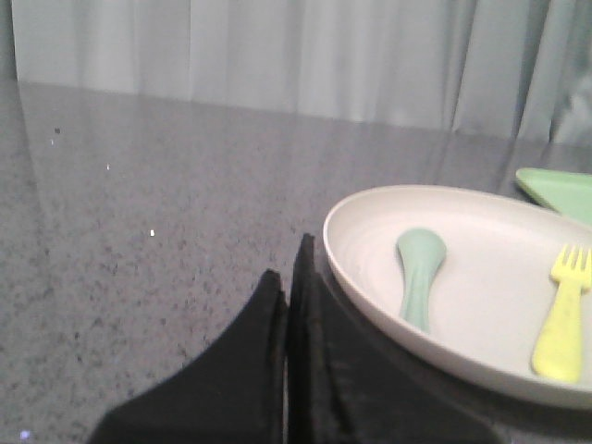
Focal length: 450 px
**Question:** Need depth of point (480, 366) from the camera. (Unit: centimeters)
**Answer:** That's 20.3 cm.

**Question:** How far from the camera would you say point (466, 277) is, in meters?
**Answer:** Estimated at 0.318 m.

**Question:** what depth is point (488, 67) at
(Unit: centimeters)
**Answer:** The depth is 72.4 cm.

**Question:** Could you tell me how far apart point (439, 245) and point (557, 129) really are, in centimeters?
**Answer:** Best guess: 57.6 cm.

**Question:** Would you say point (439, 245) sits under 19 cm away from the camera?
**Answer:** No.

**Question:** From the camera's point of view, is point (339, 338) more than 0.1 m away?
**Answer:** No.

